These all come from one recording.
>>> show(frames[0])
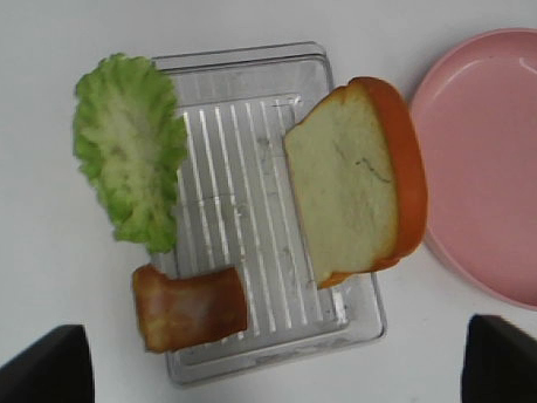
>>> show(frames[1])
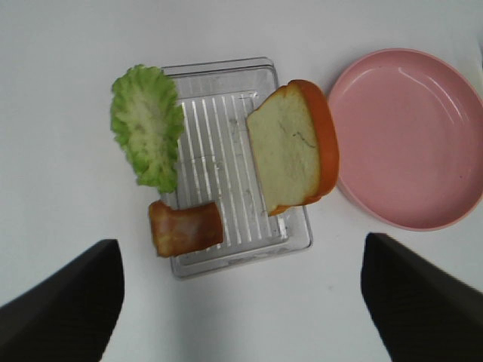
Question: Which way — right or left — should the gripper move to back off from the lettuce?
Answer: Right

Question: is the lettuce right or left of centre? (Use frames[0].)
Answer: Left

